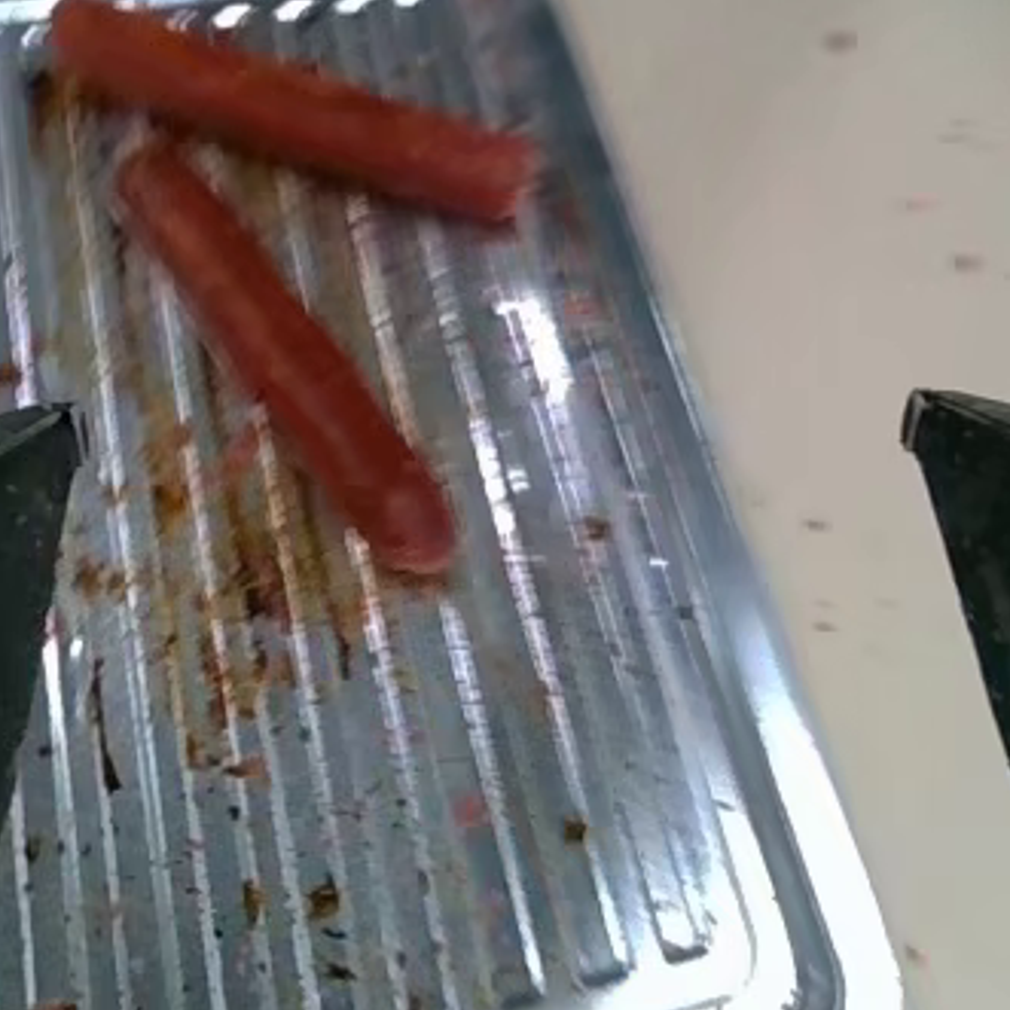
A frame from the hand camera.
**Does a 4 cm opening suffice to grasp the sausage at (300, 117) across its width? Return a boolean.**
true

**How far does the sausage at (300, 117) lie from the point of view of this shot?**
Maybe 21.4 cm.

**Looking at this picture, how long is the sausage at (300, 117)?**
It comes to about 9.0 cm.

